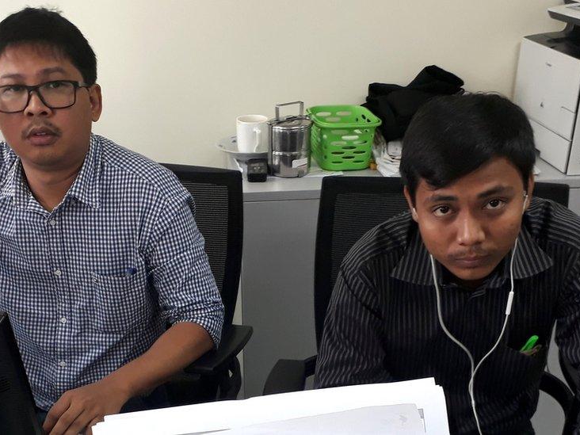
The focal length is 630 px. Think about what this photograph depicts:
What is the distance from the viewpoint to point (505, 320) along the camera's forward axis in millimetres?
1159

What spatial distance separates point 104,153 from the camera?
1.36 meters

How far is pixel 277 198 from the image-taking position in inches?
76.5

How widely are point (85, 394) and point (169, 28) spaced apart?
144 cm

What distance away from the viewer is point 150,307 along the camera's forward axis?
4.52 ft

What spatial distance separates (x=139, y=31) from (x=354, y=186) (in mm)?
1150

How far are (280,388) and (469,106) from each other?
61 cm

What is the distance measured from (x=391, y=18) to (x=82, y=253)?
1.44 meters

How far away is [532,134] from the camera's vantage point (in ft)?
3.38

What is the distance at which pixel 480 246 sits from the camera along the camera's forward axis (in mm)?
977

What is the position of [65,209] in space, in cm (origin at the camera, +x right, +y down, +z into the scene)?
(-47, -2, 131)

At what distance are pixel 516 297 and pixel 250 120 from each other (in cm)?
122

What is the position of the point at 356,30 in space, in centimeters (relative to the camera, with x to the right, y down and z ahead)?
(23, -65, 224)

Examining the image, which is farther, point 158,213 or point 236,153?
point 236,153

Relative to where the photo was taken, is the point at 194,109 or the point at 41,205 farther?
the point at 194,109

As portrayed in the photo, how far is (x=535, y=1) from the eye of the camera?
2266 millimetres

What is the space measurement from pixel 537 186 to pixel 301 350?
1080 mm

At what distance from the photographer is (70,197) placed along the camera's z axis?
129 cm

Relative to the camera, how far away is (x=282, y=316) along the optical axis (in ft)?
6.81

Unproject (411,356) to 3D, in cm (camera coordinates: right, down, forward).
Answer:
(23, 26, 120)

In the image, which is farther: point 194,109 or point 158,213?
point 194,109
